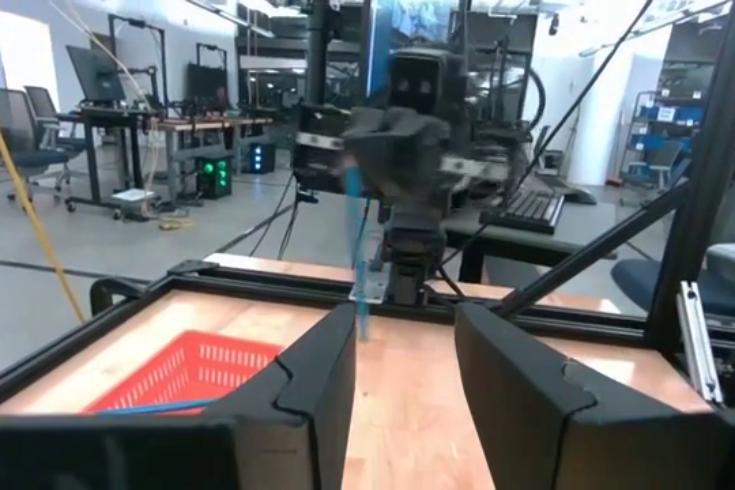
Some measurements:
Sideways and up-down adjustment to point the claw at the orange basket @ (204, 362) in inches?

left: 7.2; down: 8.3

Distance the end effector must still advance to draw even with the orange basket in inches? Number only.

11.5

